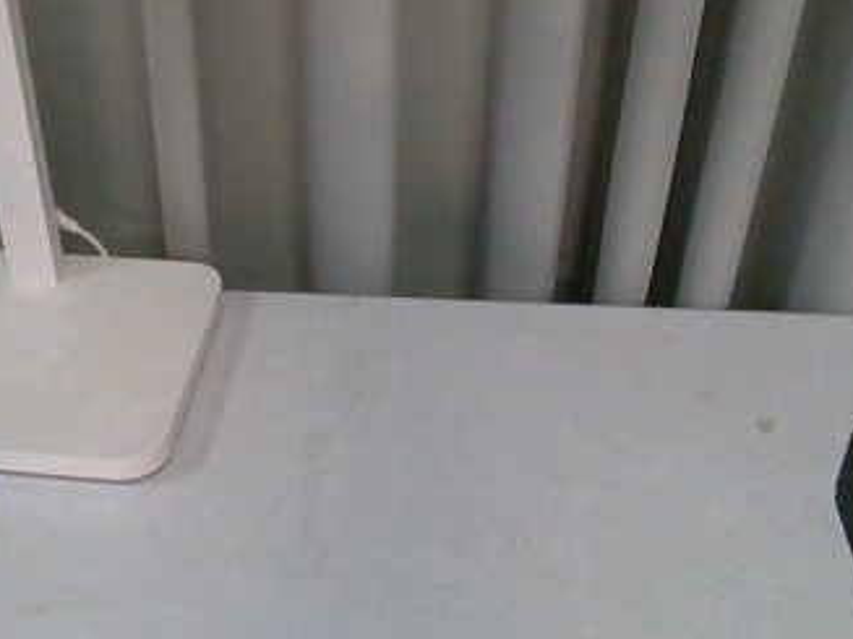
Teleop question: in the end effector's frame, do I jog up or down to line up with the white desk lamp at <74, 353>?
down

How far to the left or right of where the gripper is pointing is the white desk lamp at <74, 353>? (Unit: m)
left by 0.127 m

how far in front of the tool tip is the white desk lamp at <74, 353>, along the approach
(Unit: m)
0.341 m

